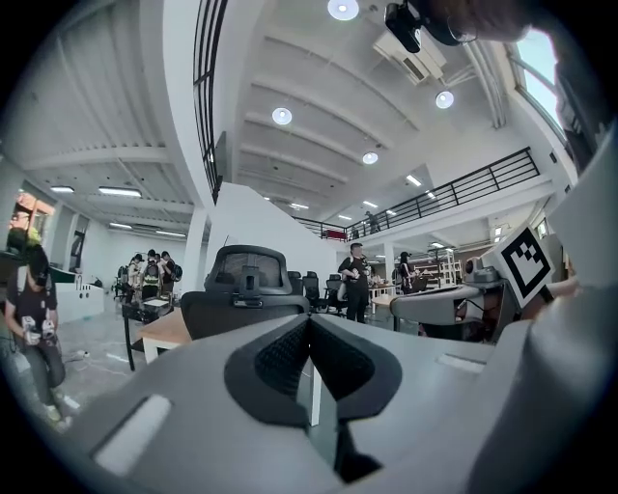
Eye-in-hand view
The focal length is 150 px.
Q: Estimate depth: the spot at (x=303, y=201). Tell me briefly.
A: 9.66 m.
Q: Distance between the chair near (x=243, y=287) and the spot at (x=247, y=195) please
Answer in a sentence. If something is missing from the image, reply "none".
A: I'd say 4.20 m.
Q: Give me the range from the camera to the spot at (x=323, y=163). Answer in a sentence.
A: I'd say 6.41 m.
